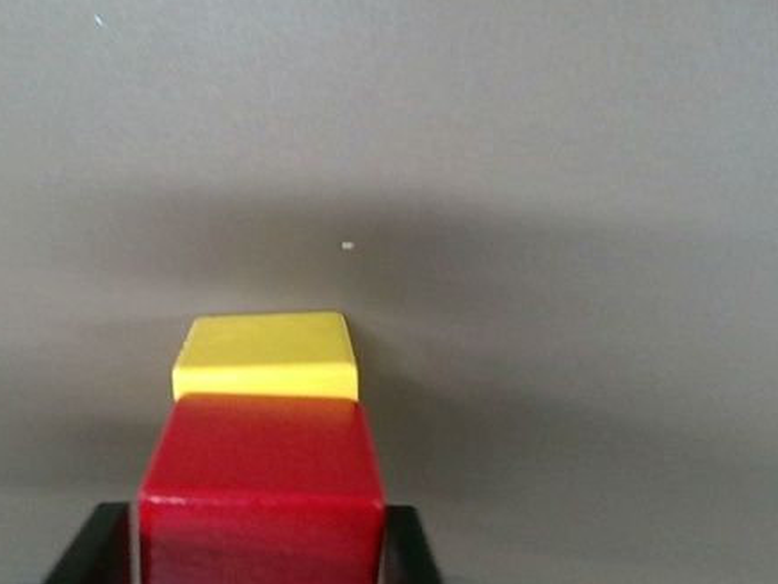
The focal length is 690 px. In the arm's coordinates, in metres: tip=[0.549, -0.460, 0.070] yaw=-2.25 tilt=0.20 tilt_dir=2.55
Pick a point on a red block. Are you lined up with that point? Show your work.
Red block: pixel (260, 563)
Spot straight below the gripper: (256, 539)
Error right in the picture ~ 0.002 m
Error up in the picture ~ 0.015 m (as if seen from straight overhead; perspective puts the point's pixel below the landing spot)
Picture right, in the arm's axes = (cos(yaw), sin(yaw)) = (cos(-2.25), sin(-2.25)) = (-0.628, -0.778)
Picture up, in the arm's axes = (-sin(yaw), cos(yaw)) = (0.778, -0.628)
Move = error right * picture right + error up * picture up = 0.002 * (-0.628, -0.778) + 0.015 * (0.778, -0.628) = (0.010, -0.011) m
Target = tip + move = (0.549, -0.460) + (0.010, -0.011) = (0.559, -0.471) m
Length of the move = sqrt(0.010**2 + (-0.011)**2) = 0.015 m
Lined up (within 0.02 m)? 0.015 < 0.02, so yes
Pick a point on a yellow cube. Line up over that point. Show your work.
Yellow cube: pixel (267, 356)
Spot straight below the gripper: (256, 539)
Error right in the picture ~ 0.003 m
Error up in the picture ~ 0.033 m
Picture right, in the arm's axes = (cos(yaw), sin(yaw)) = (cos(-2.25), sin(-2.25)) = (-0.628, -0.778)
Picture up, in the arm's axes = (-sin(yaw), cos(yaw)) = (0.778, -0.628)
Move = error right * picture right + error up * picture up = 0.003 * (-0.628, -0.778) + 0.033 * (0.778, -0.628) = (0.024, -0.023) m
Target = tip + move = (0.549, -0.460) + (0.024, -0.023) = (0.573, -0.483) m
Length of the move = sqrt(0.024**2 + (-0.023)**2) = 0.033 m
Lined up to begin with (within 0.02 m)? 0.033 >= 0.02, so no
